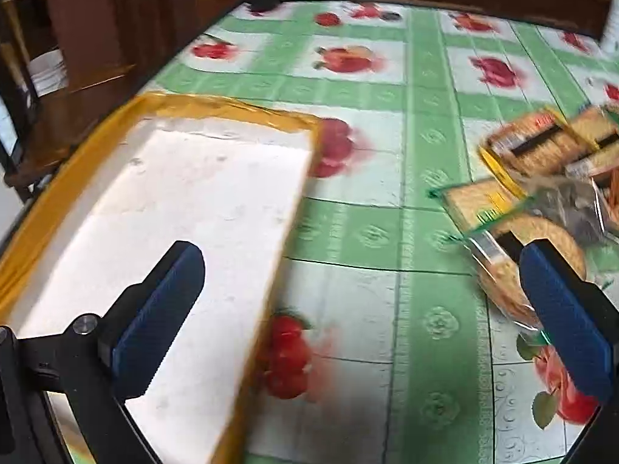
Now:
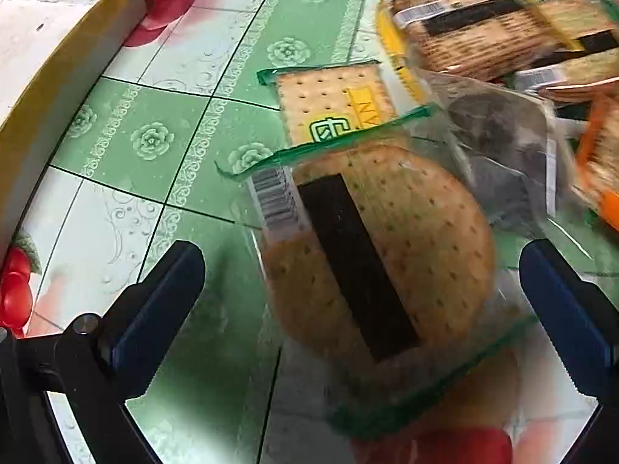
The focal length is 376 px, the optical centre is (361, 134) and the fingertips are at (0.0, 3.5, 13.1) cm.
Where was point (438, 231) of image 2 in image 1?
[557, 246]
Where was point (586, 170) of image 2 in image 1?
[615, 211]
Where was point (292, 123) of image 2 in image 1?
[466, 215]
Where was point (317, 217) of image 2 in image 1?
[506, 250]
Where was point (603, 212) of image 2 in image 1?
out of view
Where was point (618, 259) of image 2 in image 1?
out of view
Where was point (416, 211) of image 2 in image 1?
[547, 240]
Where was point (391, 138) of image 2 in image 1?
[521, 213]
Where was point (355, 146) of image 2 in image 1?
[510, 218]
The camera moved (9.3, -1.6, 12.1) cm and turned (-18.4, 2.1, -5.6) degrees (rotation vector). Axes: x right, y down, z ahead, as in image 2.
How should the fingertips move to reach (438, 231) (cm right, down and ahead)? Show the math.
In image 1: (557, 246)
Lens distortion: too large to triangulate
Depth by eye ~ 11.5 cm
Right of the camera ~ 2.5 cm
Down from the camera ~ 3.1 cm
From the fingertips = (right, down, depth) - fingertips = (2.5, 3.1, 11.5) - (0.0, 3.5, 13.1) = (2.5, -0.4, -1.6) cm
Between the fingers? maybe
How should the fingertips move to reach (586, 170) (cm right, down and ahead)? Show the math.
In image 1: (615, 211)
Lens distortion: too large to triangulate
Depth by eye ~ 13.7 cm
Right of the camera ~ 9.5 cm
Down from the camera ~ 1.6 cm
From the fingertips = (right, down, depth) - fingertips = (9.5, 1.6, 13.7) - (0.0, 3.5, 13.1) = (9.5, -1.9, 0.6) cm
Between the fingers? no
